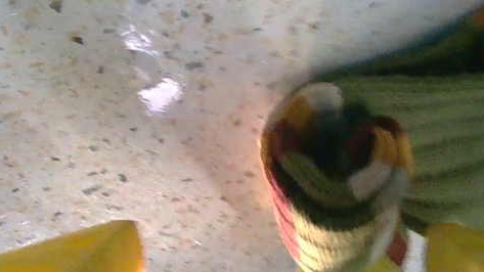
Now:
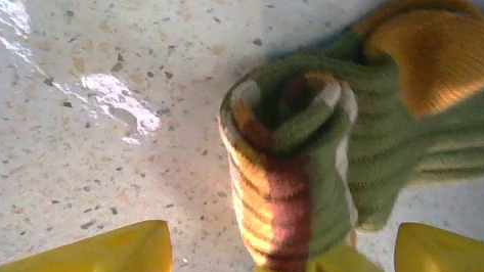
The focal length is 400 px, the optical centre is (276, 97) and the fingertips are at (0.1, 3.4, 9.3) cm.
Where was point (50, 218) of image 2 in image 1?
[48, 176]
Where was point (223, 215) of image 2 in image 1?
[247, 198]
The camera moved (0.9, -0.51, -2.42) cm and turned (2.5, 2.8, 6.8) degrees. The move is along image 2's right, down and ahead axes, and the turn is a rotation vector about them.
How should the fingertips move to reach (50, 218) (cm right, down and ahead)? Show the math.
Match in image 1: (48, 176)
Lens distortion: small
Without the rotation = (48, 176) rotated by (-2.5, -2.8, -6.8) degrees = (31, 226)
Parallax in x = 31 - 50 = -19 px
Pixels from centre = 31 - 276 = -245 px
Depth = (focal length · move right - pixels from centre · move ahead) / parallax = (400 · 0.9 - (-245) · (-2.42)) / (-19) = (360 - 592.9) / (-19) = -232.9 / (-19) = 12.3 cm
Right of the camera = (x - centre x) · depth / focal length = (50 - 276) · 12.3 / 400 = -6.9 cm
Down from the camera = (y - centre y) · depth / focal length = (218 - 97) · 12.3 / 400 = 3.7 cm
From the fingertips = (right, down, depth) - fingertips = (-6.9, 3.7, 12.3) - (0.1, 3.4, 9.3) = (-7.0, 0.3, 3.0) cm
If I closed now, would that point be between the fingertips? no
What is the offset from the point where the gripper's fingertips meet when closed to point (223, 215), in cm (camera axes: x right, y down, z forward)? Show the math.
Match in image 1: (247, 198)
Lens distortion: small
Without the rotation = (247, 198) rotated by (-2.5, -2.8, -6.8) degrees = (240, 221)
Parallax in x = 240 - 223 = 17 px
Pixels from centre = 240 - 276 = -36 px
Depth = (focal length · move right - pixels from centre · move ahead) / parallax = (400 · 0.9 - (-36) · (-2.42)) / 17 = (360 - 87.12) / 17 = 272.88 / 17 = 16.1 cm
Right of the camera = (x - centre x) · depth / focal length = (223 - 276) · 16.1 / 400 = -2.1 cm
Down from the camera = (y - centre y) · depth / focal length = (215 - 97) · 16.1 / 400 = 4.7 cm
From the fingertips = (right, down, depth) - fingertips = (-2.1, 4.7, 16.1) - (0.1, 3.4, 9.3) = (-2.2, 1.3, 6.8) cm
If I closed now, would that point be between the fingertips? no
